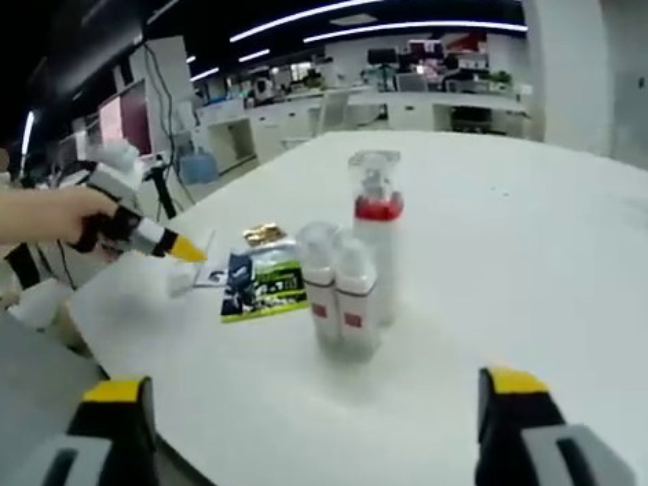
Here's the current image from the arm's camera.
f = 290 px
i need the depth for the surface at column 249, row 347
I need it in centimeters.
28.2 cm
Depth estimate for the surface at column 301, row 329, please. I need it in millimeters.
296 mm
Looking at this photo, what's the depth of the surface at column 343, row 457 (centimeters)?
17.2 cm
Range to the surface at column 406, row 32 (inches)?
186.9 in
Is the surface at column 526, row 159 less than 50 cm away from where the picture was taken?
No
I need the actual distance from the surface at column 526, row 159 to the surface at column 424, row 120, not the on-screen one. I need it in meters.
1.614 m
